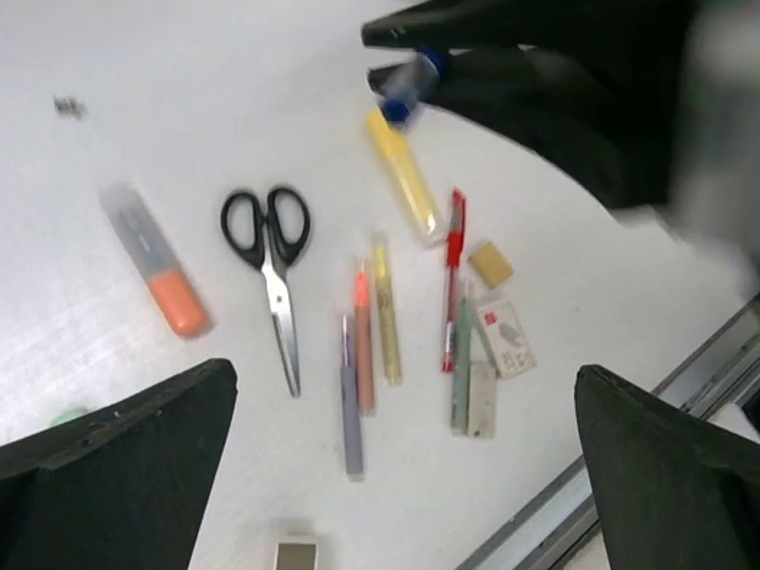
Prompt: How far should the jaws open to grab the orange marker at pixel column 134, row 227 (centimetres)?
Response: Roughly 2.5 cm

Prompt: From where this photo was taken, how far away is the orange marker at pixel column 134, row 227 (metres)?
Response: Roughly 0.388 m

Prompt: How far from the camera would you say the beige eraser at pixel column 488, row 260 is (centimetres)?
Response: Roughly 44.9 cm

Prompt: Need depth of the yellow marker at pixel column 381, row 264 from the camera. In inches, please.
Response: Roughly 17.0 in

